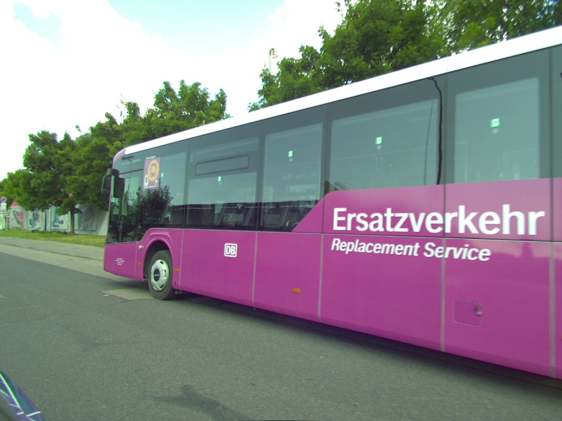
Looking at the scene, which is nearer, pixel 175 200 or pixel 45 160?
pixel 175 200

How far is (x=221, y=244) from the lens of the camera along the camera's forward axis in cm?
562

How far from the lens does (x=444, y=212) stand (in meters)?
3.44

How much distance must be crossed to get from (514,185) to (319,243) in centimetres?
213

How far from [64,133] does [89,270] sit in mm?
25798

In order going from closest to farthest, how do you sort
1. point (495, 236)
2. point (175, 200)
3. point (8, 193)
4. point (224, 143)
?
1. point (495, 236)
2. point (224, 143)
3. point (175, 200)
4. point (8, 193)

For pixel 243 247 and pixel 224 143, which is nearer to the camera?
pixel 243 247

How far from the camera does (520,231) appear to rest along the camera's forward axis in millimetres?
3041

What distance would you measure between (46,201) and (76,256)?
1625cm

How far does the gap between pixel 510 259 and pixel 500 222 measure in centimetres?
32

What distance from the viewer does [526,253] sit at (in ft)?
9.78

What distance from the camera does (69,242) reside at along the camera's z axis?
23.4m

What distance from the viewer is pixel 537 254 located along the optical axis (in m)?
2.92

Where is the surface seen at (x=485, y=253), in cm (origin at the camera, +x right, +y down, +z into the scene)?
(187, 38, 320)

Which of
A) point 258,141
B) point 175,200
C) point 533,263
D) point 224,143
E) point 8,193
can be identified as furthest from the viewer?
point 8,193

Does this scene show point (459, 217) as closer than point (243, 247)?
Yes

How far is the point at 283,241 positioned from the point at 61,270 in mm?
9450

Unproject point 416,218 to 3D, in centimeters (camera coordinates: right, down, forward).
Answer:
(141, 8, 362)

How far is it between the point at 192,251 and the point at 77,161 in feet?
71.3

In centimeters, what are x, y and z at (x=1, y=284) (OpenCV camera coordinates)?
(-651, 168, 821)

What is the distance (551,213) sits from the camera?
2.89m

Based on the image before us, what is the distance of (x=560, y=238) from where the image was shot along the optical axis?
285 cm

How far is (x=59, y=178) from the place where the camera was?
27850 mm
